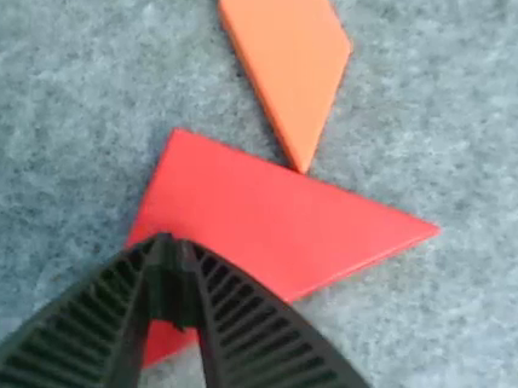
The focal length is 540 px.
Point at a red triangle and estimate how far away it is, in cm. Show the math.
Position in the image: (297, 231)
Edges: (150, 185), (366, 266)
Apparent span = √((366 − 150)² + (266 − 185)²) = 231 px
Actual span ≈ 5.4 cm
Depth = focal length × actual span ÷ apparent span = 540 × 5.4 ÷ 231 = 12.6 cm
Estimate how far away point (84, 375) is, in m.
0.085
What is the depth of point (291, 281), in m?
0.127
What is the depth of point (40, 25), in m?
0.144
